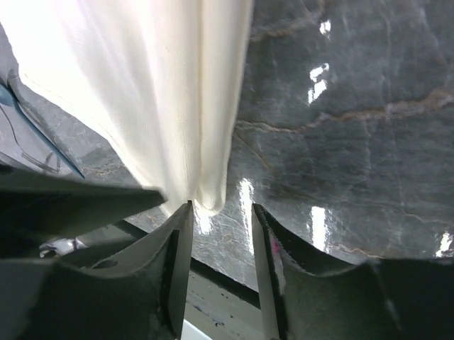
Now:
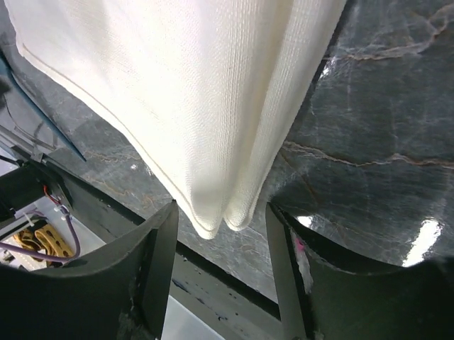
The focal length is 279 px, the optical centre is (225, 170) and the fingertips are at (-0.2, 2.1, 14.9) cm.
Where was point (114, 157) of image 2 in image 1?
[107, 169]
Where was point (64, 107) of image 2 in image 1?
[62, 127]
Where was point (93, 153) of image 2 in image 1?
[90, 168]
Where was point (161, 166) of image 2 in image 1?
[139, 166]
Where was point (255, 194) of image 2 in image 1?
[221, 176]
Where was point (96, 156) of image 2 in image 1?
[92, 171]
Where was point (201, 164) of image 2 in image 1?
[170, 156]
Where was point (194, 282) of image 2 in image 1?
[190, 289]
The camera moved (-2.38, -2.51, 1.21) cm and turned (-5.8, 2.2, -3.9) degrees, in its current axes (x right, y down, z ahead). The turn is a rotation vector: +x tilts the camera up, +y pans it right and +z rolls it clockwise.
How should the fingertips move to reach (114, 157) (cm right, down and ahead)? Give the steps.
Match in image 1: (107, 169)
Lens distortion: small
Corrected for the turn = (107, 169) rotated by (5.8, -2.2, 3.9) degrees = (95, 132)
Parallax in y = 132 - 157 = -25 px
Pixels from centre = 132 - 170 = -38 px
Depth = (focal length * move down - pixels from centre * move ahead) / parallax = (279 * (-2.51) - (-38) * 1.21) / (-25) = (-700.29 - (-45.98)) / (-25) = -654.31 / (-25) = 26.2 cm
Right of the camera = (x - centre x) * depth / focal length = (114 - 225) * 26.2 / 279 = -10.4 cm
Down from the camera = (y - centre y) * depth / focal length = (157 - 170) * 26.2 / 279 = -1.2 cm
From the fingertips = (right, down, depth) - fingertips = (-10.4, -1.2, 26.2) - (-0.2, 2.1, 14.9) = (-10.2, -3.3, 11.3) cm
Between the fingers? no
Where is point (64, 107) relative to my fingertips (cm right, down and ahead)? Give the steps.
Match in image 1: (62, 127)
Lens distortion: small
Corrected for the turn = (62, 127) rotated by (5.8, -2.2, 3.9) degrees = (48, 84)
Parallax in y = 84 - 107 = -23 px
Pixels from centre = 84 - 170 = -86 px
Depth = (focal length * move down - pixels from centre * move ahead) / parallax = (279 * (-2.51) - (-86) * 1.21) / (-23) = (-700.29 - (-104.06)) / (-23) = -596.23 / (-23) = 25.9 cm
Right of the camera ≈ -15.2 cm
Down from the camera ≈ -6.0 cm
From the fingertips = (right, down, depth) - fingertips = (-15.2, -6.0, 25.9) - (-0.2, 2.1, 14.9) = (-15.0, -8.1, 11.0) cm
Between the fingers? no
